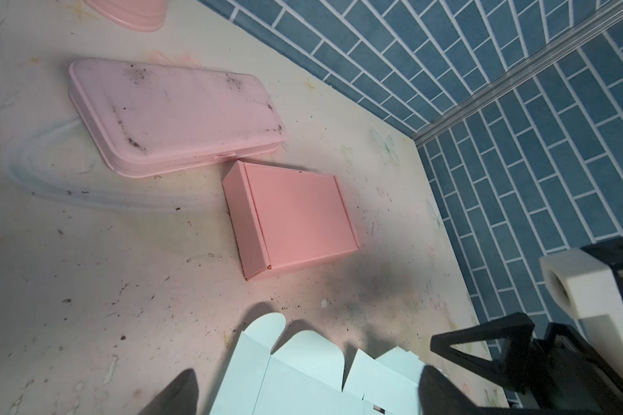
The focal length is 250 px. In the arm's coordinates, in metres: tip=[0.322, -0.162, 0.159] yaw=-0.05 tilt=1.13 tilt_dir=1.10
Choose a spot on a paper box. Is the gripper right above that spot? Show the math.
Paper box: at (279, 397)
Spot straight below the gripper: (174, 382)
Gap right in the image ≈ 0.097 m
Gap up in the image ≈ -0.011 m
Image right, in the arm's axes = (cos(yaw), sin(yaw)) = (cos(-0.05), sin(-0.05)) = (0.999, -0.050)
Image up, in the arm's axes = (-sin(yaw), cos(yaw)) = (0.050, 0.999)
Move = gap right · image right + gap up · image up = 0.097 · (0.999, -0.050) + (-0.011) · (0.050, 0.999) = (0.096, -0.016) m
Target = tip + move = (0.322, -0.162) + (0.096, -0.016) = (0.418, -0.178) m
Distance to move = √(0.096² + (-0.016)²) = 0.097 m
Lined up (within 0.02 m)? 0.097 ≥ 0.02, so no
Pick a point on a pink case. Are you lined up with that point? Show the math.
Pink case: at (169, 118)
Spot straight below the gripper: (174, 382)
Gap right in the image ≈ -0.061 m
Gap up in the image ≈ 0.193 m
Image right, in the arm's axes = (cos(yaw), sin(yaw)) = (cos(-0.05), sin(-0.05)) = (0.999, -0.050)
Image up, in the arm's axes = (-sin(yaw), cos(yaw)) = (0.050, 0.999)
Move = gap right · image right + gap up · image up = -0.061 · (0.999, -0.050) + 0.193 · (0.050, 0.999) = (-0.051, 0.196) m
Target = tip + move = (0.322, -0.162) + (-0.051, 0.196) = (0.271, 0.034) m
Distance to move = √((-0.051)² + 0.196²) = 0.203 m
Lined up (within 0.02 m)? 0.203 ≥ 0.02, so no
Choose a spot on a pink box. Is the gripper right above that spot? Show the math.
Pink box: at (290, 217)
Spot straight below the gripper: (174, 382)
Gap right in the image ≈ 0.068 m
Gap up in the image ≈ 0.141 m
Image right, in the arm's axes = (cos(yaw), sin(yaw)) = (cos(-0.05), sin(-0.05)) = (0.999, -0.050)
Image up, in the arm's axes = (-sin(yaw), cos(yaw)) = (0.050, 0.999)
Move = gap right · image right + gap up · image up = 0.068 · (0.999, -0.050) + 0.141 · (0.050, 0.999) = (0.075, 0.137) m
Target = tip + move = (0.322, -0.162) + (0.075, 0.137) = (0.397, -0.025) m
Distance to move = √(0.075² + 0.137²) = 0.156 m
Lined up (within 0.02 m)? 0.156 ≥ 0.02, so no
